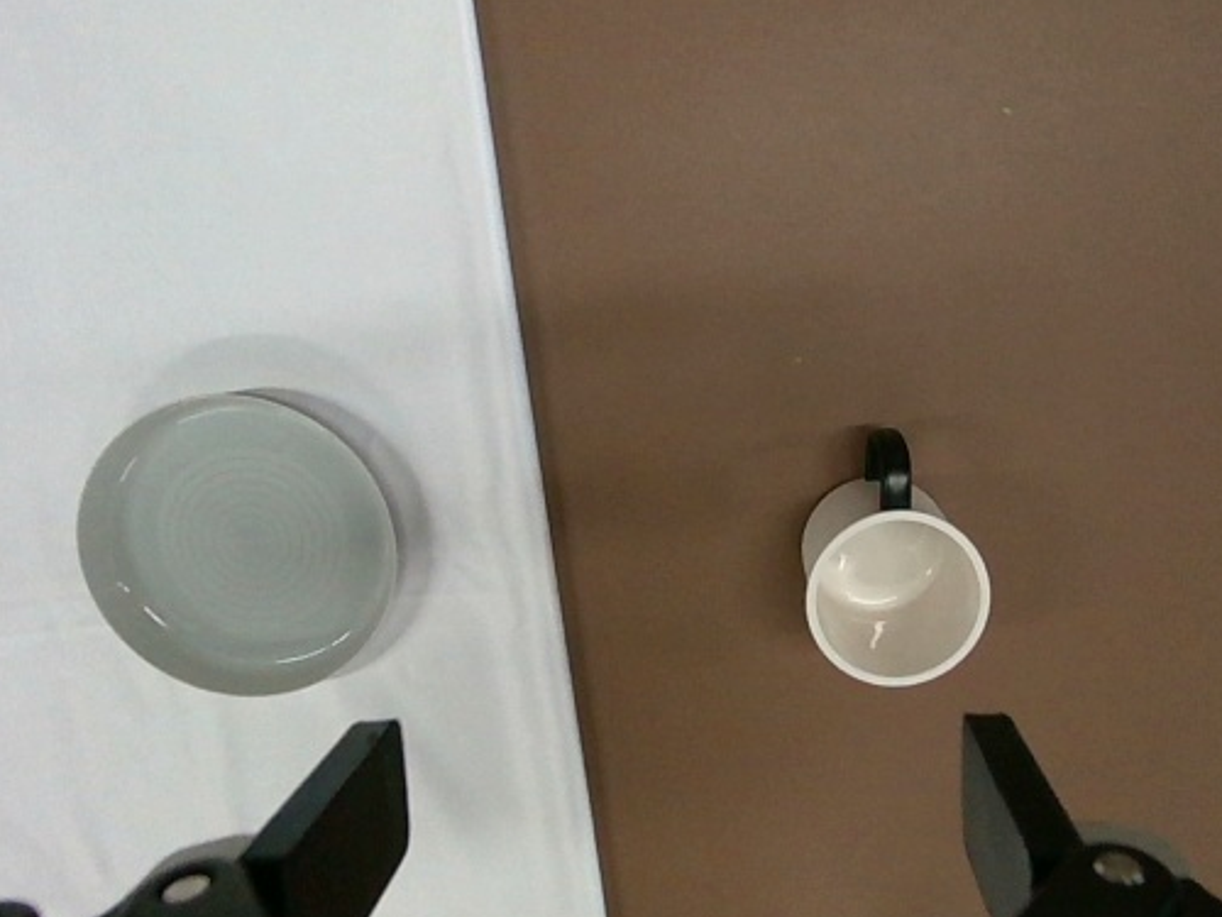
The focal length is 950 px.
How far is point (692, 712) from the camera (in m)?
0.58
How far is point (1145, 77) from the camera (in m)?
0.51
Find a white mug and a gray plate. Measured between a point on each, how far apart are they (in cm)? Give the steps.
White mug: at (893, 597), depth ≈ 56.0 cm
Gray plate: at (243, 539), depth ≈ 55.4 cm
Difference in the image plane ≈ 38.5 cm
Depth difference = 56.0 - 55.4 = 0.6 cm
Distance = √(difference in the image plane² + depth difference²) = √(38.5² + 0.6²) = 38.5 cm
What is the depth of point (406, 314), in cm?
53.4
